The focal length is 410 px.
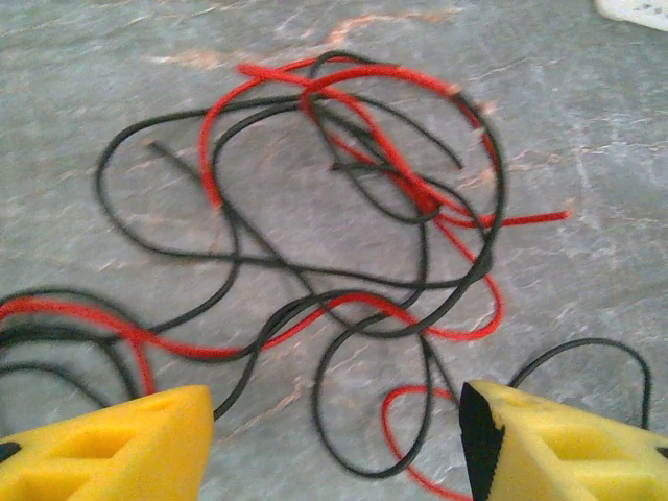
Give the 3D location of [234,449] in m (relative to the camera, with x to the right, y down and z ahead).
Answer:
(-0.039, 0.082, 0.170)

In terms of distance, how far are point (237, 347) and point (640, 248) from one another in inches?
9.31

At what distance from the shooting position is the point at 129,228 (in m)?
0.178

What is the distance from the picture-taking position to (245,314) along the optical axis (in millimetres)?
182

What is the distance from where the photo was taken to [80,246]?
171mm

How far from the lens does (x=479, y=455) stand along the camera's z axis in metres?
0.081

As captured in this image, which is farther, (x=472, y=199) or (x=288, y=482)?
(x=472, y=199)

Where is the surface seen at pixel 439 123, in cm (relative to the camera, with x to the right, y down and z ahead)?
(6.1, -7.0, 22.5)

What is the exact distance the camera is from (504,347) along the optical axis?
208mm

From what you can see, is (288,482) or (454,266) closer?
(288,482)

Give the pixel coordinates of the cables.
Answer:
(344, 209)

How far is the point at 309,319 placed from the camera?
0.185 m

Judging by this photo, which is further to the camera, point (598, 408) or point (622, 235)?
point (622, 235)

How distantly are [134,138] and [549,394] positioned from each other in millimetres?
238

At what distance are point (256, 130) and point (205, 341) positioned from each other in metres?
0.102

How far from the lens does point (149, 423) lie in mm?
72

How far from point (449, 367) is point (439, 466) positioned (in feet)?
0.146

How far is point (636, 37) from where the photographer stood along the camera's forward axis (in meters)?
0.275
